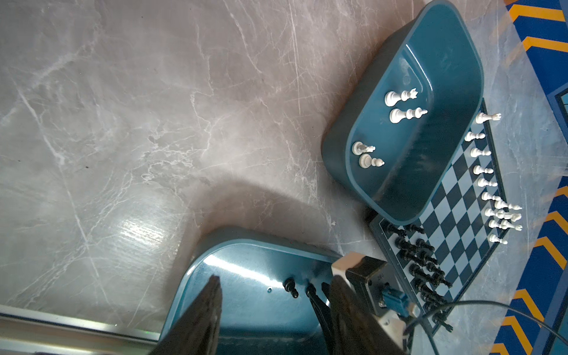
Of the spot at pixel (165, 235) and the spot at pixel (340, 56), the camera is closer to the spot at pixel (165, 235).
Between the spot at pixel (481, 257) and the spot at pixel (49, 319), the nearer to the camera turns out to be the spot at pixel (49, 319).
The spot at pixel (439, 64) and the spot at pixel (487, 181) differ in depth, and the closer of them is the spot at pixel (439, 64).
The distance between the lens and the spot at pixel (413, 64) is 0.310 m.
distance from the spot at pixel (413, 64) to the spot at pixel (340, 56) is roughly 0.134 m
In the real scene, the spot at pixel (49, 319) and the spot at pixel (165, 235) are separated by 0.122 m, point to point.
